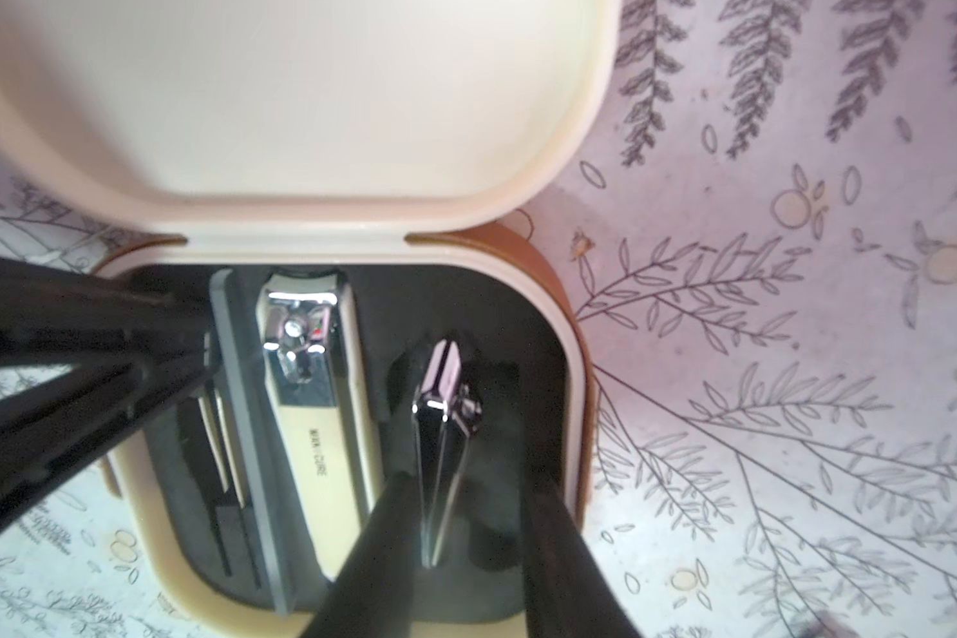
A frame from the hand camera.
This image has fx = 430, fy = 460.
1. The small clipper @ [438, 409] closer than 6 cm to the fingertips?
yes
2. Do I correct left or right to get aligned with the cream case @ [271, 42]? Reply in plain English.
To bring the tool in line with the cream case @ [271, 42], nudge it left.
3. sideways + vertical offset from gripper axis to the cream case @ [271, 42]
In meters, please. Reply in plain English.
The alignment correction needed for the cream case @ [271, 42] in the tool frame is 0.032 m left and 0.085 m up.
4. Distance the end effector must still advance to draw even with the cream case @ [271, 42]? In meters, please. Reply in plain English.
To be level with the cream case @ [271, 42], the gripper must still advance 0.014 m.
